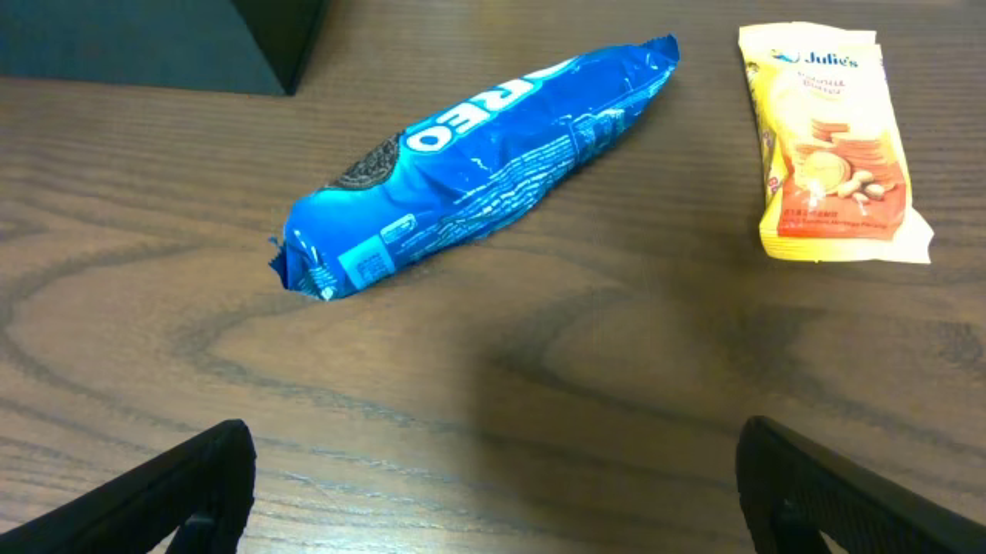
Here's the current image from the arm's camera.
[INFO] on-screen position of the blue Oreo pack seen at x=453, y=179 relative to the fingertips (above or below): above
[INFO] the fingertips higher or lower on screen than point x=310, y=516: higher
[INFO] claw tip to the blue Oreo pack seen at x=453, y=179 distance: 12cm
